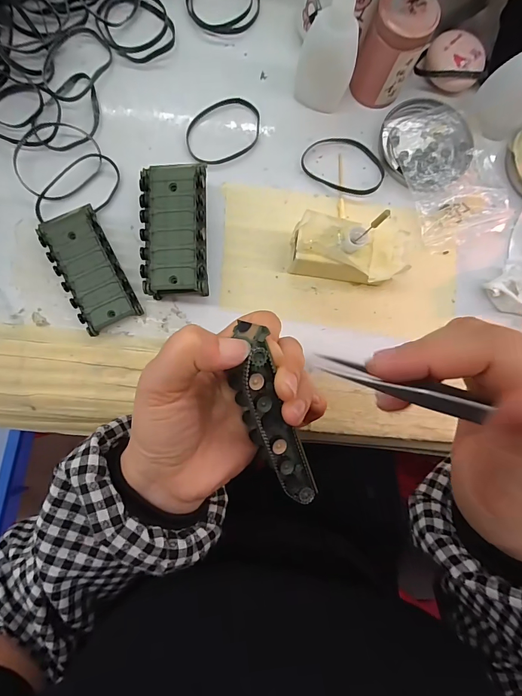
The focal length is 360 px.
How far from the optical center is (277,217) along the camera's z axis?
11.84 inches

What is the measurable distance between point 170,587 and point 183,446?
0.966 feet

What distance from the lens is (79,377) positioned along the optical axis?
0.263 metres

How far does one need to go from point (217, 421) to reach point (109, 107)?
0.904ft

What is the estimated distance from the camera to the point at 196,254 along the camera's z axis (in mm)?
244

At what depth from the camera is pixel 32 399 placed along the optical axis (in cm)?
26.0

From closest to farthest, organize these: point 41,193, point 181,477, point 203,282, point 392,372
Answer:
point 392,372 < point 181,477 < point 203,282 < point 41,193

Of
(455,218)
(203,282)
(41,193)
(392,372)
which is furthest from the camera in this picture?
(455,218)

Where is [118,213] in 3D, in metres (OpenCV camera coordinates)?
(-0.115, -0.109, 0.289)

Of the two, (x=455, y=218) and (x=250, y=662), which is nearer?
(x=455, y=218)

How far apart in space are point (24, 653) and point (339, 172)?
0.413 m

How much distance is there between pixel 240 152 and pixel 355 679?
20.04 inches

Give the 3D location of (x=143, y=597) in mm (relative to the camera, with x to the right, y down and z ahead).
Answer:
(-122, 259, 367)

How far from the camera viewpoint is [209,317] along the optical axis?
0.933 ft

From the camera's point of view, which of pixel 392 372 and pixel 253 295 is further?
pixel 253 295

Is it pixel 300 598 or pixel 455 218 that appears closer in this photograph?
pixel 455 218

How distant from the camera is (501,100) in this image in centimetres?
29.4

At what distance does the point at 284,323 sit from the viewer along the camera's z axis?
0.293m

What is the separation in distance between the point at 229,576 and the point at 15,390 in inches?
12.09

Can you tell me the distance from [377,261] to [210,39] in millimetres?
247

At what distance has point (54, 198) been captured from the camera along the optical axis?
0.282m

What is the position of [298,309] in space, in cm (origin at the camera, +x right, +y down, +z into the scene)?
(3.0, -3.1, 29.3)

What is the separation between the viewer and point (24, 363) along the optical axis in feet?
0.855
